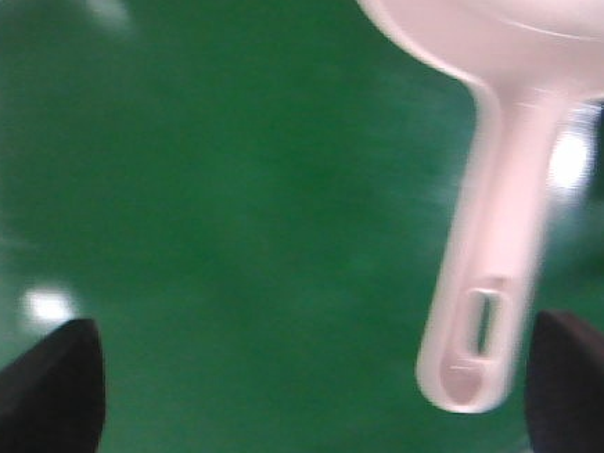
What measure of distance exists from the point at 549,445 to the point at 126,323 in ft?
1.58

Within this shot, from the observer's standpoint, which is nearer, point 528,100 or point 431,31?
point 528,100

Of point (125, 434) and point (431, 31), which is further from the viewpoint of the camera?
point (125, 434)

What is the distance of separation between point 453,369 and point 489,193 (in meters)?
0.07

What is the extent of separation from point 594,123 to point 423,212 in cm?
10.0

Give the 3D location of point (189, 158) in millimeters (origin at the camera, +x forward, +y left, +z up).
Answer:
(460, 76, 46)

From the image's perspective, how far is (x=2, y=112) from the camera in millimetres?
579

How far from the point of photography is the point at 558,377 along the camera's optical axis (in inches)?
4.47

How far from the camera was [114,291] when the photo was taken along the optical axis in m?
0.56

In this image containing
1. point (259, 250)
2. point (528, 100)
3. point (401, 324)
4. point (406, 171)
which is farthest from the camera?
point (259, 250)

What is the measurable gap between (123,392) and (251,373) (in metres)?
0.16

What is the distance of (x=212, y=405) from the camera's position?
20.52 inches

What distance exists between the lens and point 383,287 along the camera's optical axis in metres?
0.39

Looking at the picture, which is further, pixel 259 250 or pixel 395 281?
pixel 259 250

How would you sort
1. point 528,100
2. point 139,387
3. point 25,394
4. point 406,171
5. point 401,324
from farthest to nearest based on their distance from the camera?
point 139,387 → point 401,324 → point 406,171 → point 528,100 → point 25,394

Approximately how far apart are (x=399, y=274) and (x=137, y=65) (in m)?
0.23

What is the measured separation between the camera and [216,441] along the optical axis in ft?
1.74

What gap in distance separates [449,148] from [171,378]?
31.0 cm

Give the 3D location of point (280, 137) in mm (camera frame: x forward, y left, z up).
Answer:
(407, 13, 53)

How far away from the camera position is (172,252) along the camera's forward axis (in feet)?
1.64

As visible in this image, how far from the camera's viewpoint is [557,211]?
0.31m

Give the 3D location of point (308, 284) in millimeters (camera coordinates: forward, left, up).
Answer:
(428, -4, -36)

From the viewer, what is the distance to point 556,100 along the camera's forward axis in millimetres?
252
